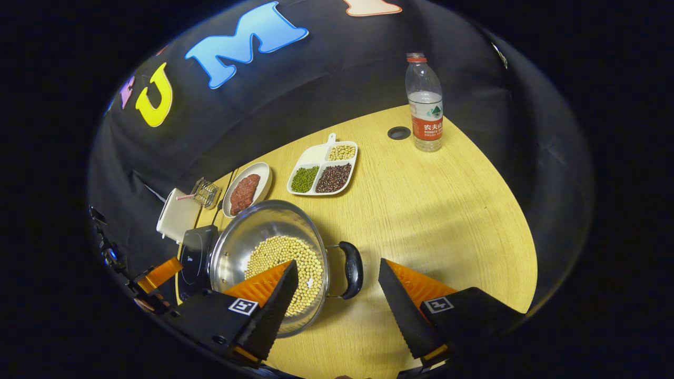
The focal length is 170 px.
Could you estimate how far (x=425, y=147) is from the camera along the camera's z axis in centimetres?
28.2

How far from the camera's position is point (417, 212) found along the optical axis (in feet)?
0.772

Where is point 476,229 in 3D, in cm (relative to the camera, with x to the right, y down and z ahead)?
(19.6, 5.8, 17.6)

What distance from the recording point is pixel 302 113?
0.464 metres

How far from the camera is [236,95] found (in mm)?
371

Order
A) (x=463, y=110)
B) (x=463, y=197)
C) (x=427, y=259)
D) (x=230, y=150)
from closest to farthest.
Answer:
(x=427, y=259) < (x=463, y=197) < (x=463, y=110) < (x=230, y=150)

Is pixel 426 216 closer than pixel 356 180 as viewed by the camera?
Yes

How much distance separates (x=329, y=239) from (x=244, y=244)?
0.633ft

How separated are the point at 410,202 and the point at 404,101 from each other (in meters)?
0.388

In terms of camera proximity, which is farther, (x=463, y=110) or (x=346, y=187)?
(x=463, y=110)

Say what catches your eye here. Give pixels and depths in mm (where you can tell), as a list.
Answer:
- pot (248, 237): 306 mm
- water bottle (425, 105)
- cooktop (194, 258)

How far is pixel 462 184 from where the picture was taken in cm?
22.3

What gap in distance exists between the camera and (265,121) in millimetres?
476

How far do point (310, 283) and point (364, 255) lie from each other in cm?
10.4

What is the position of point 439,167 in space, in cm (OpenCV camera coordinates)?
(18.1, -5.3, 26.0)

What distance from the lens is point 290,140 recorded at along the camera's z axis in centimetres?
54.8

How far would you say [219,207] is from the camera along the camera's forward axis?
1.495 ft

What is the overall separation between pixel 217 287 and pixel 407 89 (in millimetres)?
542
